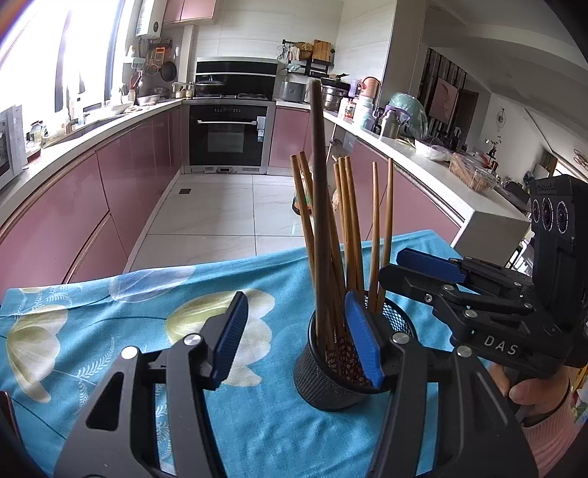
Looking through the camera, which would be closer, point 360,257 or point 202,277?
point 360,257

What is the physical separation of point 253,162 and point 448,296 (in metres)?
2.317

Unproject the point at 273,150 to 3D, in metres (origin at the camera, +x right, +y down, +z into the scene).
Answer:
(-0.229, -0.877, 2.171)

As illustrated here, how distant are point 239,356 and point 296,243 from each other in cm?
132.7

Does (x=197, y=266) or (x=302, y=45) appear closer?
(x=197, y=266)

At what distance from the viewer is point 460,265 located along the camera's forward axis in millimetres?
145

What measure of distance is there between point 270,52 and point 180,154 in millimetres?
1524

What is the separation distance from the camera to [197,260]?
4.149 feet

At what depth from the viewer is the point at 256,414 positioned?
162 mm

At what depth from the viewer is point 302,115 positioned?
196.1 centimetres

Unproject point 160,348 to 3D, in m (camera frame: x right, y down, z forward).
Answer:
(-0.144, 0.118, 0.189)

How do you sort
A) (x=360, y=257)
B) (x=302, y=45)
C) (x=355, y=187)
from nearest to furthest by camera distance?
(x=360, y=257) < (x=355, y=187) < (x=302, y=45)

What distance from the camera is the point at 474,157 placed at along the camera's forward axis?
164.6 centimetres

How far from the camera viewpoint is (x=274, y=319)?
0.830ft

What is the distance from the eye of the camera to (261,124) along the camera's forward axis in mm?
1958

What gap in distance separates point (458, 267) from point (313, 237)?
0.386 ft

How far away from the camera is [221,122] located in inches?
72.99

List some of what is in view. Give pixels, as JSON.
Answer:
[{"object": "blue flowered cloth", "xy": [110, 331]}, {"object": "black mesh cup", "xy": [331, 379]}]
